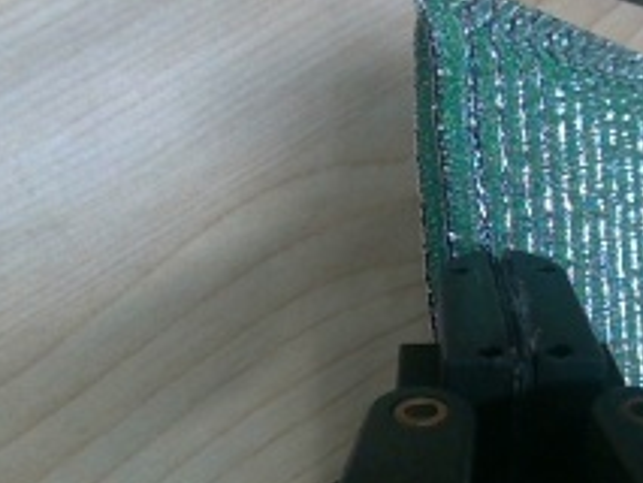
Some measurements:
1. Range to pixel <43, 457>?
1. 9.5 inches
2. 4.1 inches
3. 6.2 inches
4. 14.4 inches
3
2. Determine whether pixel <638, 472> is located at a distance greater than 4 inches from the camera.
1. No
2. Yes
1
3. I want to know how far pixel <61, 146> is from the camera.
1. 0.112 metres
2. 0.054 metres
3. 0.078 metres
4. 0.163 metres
4
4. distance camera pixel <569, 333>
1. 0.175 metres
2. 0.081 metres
2
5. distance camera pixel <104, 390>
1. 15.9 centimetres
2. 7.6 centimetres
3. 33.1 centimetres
1
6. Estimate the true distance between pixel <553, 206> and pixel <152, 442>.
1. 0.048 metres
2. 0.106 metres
2
